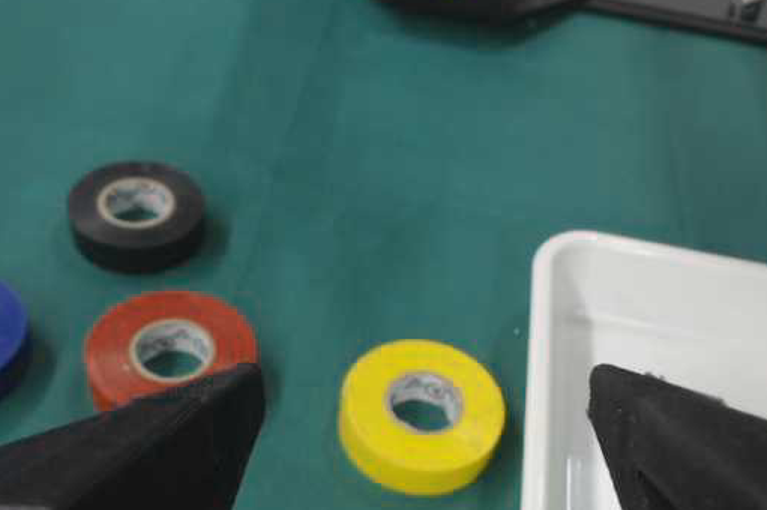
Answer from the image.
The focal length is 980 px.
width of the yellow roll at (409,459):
7 cm
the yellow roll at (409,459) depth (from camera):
41 cm
